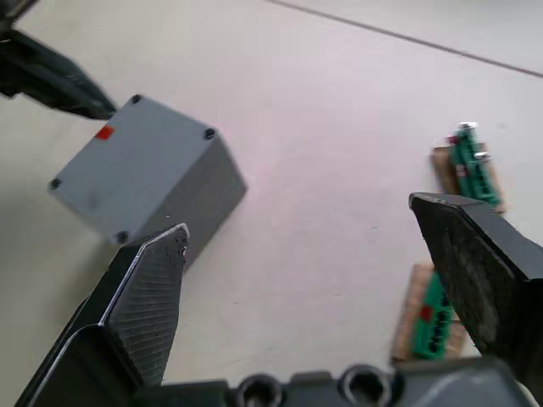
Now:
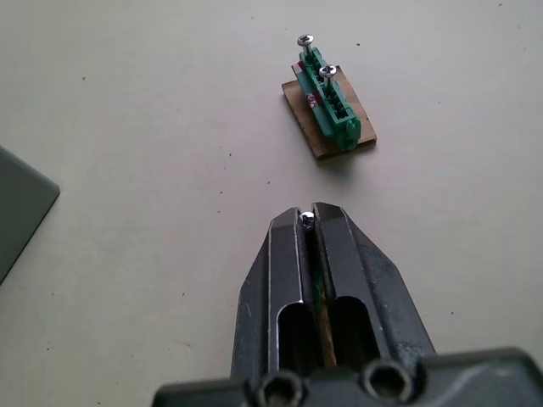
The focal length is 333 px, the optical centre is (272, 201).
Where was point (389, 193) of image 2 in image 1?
hidden
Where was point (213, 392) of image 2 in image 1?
on the gripper
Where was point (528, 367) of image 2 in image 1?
on the gripper
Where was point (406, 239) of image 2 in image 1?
hidden
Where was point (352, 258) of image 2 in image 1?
on the gripper
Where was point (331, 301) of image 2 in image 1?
on the gripper
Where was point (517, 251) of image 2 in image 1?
out of view
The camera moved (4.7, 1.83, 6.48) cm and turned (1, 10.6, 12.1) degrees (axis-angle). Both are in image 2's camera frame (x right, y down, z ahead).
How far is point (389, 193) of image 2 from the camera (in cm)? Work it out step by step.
In image 1: hidden, so can't triangulate
Estimated depth ≈ 11.2 cm
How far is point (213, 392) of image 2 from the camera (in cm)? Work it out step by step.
In image 1: it moves with the camera, so can't triangulate
Estimated depth ≈ 5.0 cm
